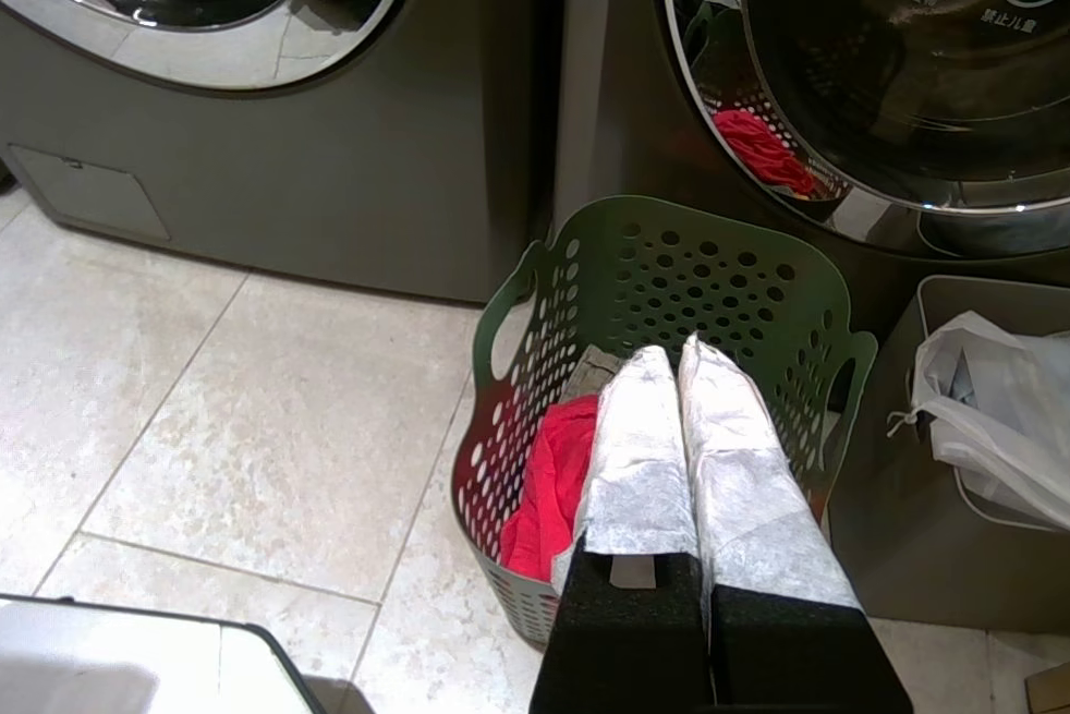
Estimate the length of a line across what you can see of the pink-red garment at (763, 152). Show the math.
Physical size ≈ 10.8 cm
Endpoints: (725, 110), (802, 195)
Apparent size = √((802 - 725)² + (195 - 110)²) = 115 px
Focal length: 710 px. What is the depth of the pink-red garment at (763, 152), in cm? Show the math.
Distance = focal length × physical size / apparent size = 710 × 10.8 / 115 = 66.7 cm
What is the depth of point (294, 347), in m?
0.887
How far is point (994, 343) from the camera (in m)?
0.571
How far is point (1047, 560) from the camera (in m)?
0.591
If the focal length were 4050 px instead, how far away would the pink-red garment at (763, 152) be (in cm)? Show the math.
Distance = focal length × physical size / apparent size = 4050 × 10.8 / 115 = 380.3 cm
